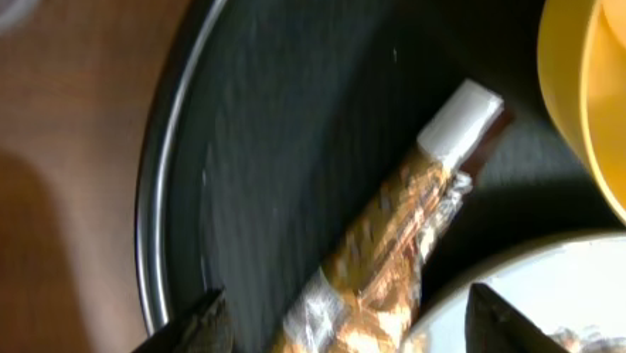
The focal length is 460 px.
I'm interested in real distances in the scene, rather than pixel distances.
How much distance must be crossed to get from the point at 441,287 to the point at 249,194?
0.084m

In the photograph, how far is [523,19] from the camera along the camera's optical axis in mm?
143

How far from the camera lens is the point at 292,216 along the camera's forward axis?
0.551 ft

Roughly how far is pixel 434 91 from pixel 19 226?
5.99 inches

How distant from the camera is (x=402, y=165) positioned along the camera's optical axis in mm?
159

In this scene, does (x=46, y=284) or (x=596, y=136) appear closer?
(x=596, y=136)

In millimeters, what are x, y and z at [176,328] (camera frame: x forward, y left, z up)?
(77, 22, -24)

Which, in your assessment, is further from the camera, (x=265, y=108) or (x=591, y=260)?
(x=591, y=260)

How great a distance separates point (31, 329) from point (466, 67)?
0.188 metres

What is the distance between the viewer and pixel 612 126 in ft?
0.502

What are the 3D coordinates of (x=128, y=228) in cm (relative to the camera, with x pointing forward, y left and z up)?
(17.2, 6.6, -1.9)

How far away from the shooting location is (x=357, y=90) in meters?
0.151

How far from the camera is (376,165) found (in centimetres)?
16.1

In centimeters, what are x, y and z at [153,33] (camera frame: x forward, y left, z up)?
(14.7, 5.0, 4.5)

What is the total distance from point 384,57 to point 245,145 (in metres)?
0.055

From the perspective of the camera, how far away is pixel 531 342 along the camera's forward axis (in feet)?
0.219

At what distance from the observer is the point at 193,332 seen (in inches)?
3.03

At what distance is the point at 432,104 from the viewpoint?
6.04 inches

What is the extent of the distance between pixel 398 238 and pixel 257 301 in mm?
62

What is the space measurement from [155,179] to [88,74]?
4.2 cm

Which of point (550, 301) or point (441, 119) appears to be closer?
point (441, 119)
